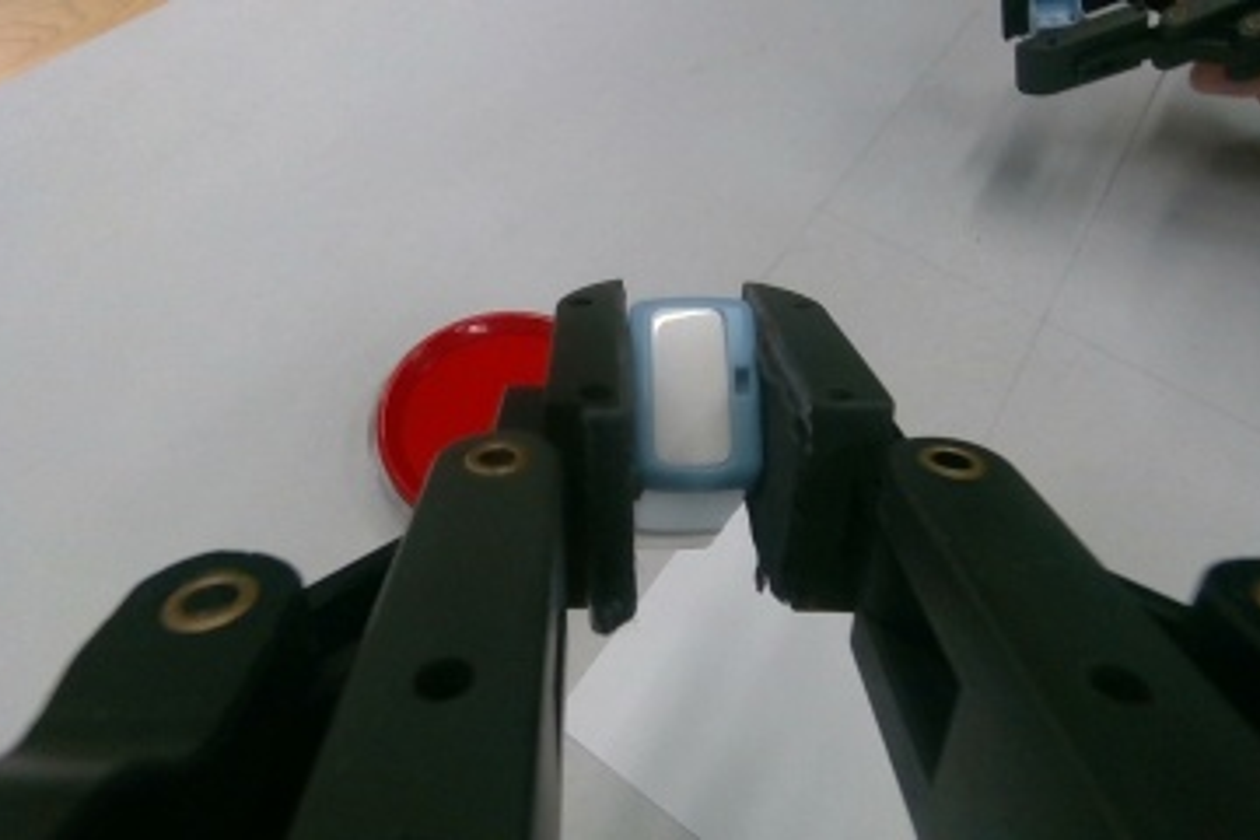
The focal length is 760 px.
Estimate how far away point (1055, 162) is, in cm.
32.2
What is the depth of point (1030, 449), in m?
0.24
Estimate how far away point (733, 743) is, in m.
0.19
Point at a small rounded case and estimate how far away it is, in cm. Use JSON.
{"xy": [687, 397], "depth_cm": 10.1}
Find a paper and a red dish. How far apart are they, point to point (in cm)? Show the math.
Paper: pixel (659, 691), depth ~ 19.5 cm
Red dish: pixel (460, 400), depth ~ 22.2 cm
Offset in the image plane ~ 9.5 cm
Depth offset = 22.2 - 19.5 = 2.7 cm
Distance = sqrt(offset in the image plane**2 + depth offset**2) = sqrt(9.5**2 + 2.7**2) = 9.9 cm
